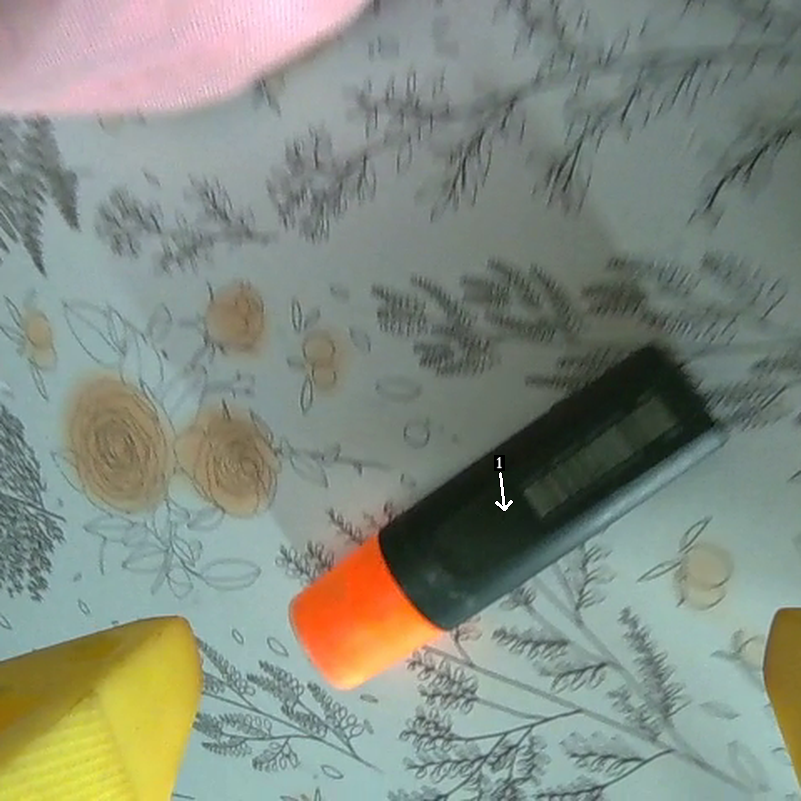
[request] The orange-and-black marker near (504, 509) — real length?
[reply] 10.3cm
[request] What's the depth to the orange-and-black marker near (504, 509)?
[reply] 13.3cm
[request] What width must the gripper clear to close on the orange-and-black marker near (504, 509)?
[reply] 2.6cm
